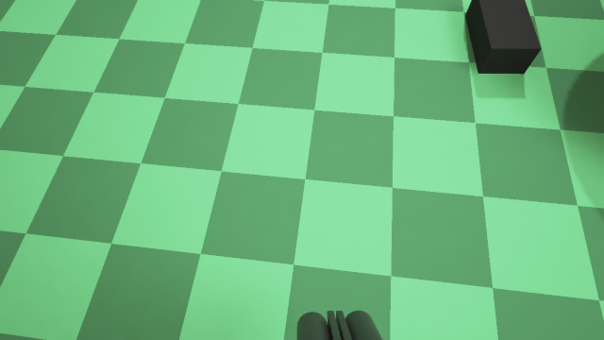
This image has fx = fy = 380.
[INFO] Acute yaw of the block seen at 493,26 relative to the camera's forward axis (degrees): 6
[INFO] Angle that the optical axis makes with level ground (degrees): 62
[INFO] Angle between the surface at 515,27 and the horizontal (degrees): 0
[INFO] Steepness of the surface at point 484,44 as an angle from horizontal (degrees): 90
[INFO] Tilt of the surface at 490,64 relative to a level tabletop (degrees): 90
